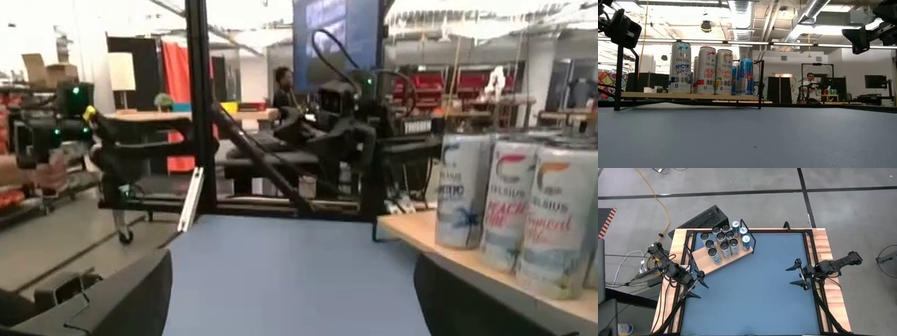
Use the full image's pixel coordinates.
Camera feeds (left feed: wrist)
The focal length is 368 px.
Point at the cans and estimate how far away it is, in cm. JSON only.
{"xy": [521, 209], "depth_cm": 41.0}
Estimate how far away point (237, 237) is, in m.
0.741
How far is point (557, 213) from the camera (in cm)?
35.6
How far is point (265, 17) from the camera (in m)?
4.253
